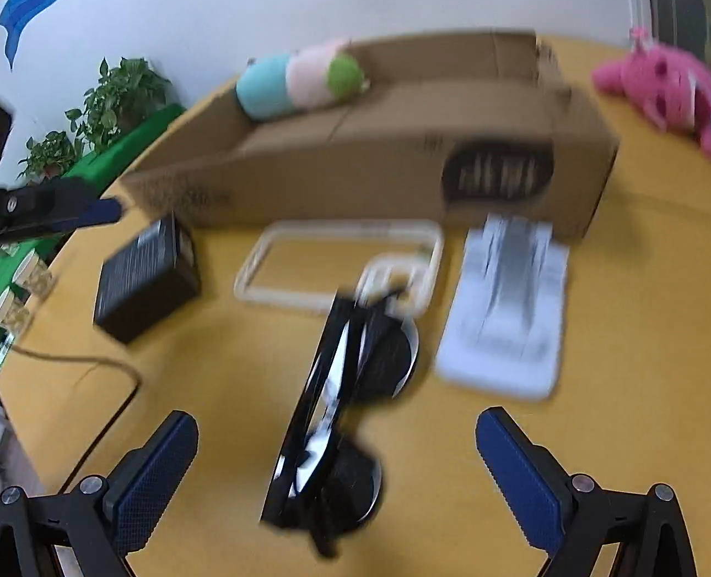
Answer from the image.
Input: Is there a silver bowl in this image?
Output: no
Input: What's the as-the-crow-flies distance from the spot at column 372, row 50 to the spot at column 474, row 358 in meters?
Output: about 0.443 m
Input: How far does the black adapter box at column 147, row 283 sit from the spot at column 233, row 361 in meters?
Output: about 0.099 m
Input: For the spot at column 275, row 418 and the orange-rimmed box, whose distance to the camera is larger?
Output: no orange-rimmed box visible
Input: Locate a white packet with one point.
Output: column 506, row 310
